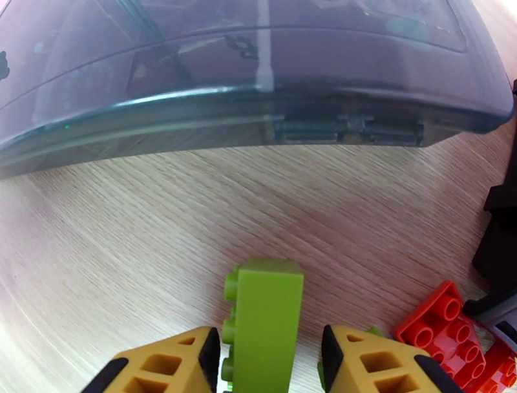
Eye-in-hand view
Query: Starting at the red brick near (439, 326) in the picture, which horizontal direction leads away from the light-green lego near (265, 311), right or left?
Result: right
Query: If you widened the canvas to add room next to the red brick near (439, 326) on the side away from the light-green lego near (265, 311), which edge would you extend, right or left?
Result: right
